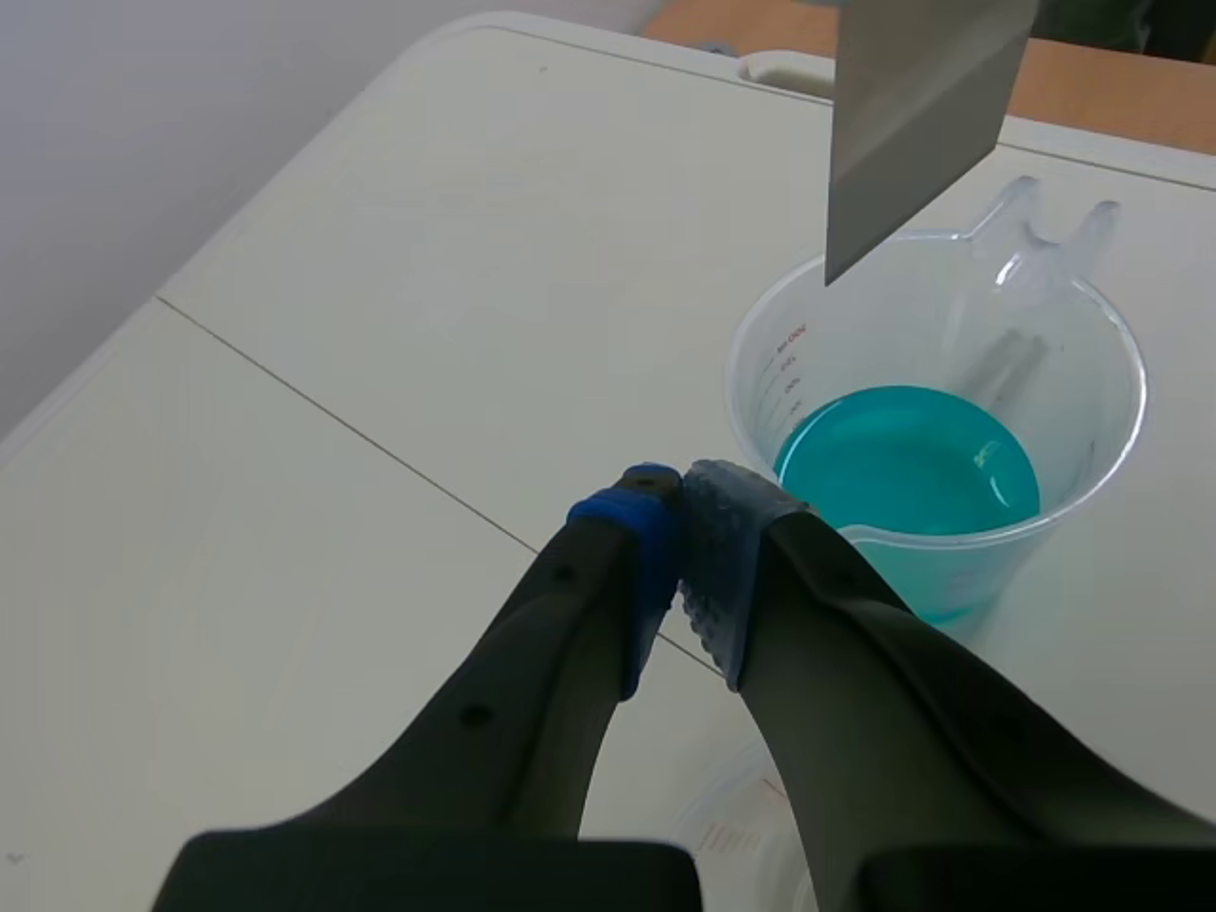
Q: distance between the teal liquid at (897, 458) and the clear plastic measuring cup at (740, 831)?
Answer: 12.7 centimetres
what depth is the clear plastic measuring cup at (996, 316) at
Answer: 22.6 centimetres
